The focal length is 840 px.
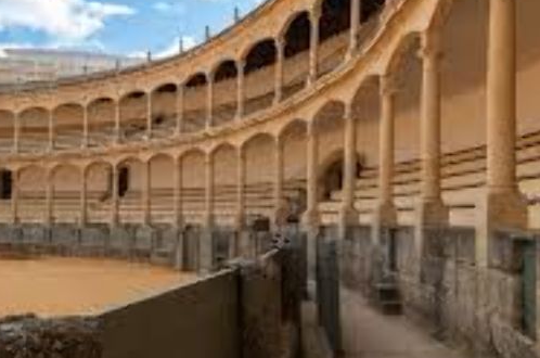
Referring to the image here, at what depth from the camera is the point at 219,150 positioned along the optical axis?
4066 centimetres

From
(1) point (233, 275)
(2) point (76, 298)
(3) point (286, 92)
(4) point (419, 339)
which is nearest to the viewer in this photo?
(1) point (233, 275)

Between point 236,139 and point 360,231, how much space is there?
55.7ft

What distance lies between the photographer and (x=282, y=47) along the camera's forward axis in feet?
104

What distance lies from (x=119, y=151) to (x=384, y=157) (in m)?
28.3

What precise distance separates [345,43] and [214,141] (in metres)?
8.34

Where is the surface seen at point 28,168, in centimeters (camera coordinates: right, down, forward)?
(-1401, -59, 4968)

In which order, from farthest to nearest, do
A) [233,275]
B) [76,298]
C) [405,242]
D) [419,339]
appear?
[76,298], [405,242], [419,339], [233,275]

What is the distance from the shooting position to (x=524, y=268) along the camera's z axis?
740cm

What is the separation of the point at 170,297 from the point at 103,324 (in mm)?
1076

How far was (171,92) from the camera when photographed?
4695 centimetres

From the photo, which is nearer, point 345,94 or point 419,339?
point 419,339

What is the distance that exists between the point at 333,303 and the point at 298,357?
74 cm

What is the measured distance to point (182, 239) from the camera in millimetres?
30428

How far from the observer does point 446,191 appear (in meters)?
19.0

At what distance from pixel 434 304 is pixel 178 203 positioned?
2800 cm

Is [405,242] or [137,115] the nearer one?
[405,242]

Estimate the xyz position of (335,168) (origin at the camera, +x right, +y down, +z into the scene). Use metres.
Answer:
(2.65, -0.42, 33.83)

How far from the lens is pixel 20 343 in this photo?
257cm

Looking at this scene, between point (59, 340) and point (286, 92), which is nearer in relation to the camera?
point (59, 340)

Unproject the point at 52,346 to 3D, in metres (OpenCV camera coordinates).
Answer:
(-0.67, 0.52, 2.63)

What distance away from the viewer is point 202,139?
124 feet

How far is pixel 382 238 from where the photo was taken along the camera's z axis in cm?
1585
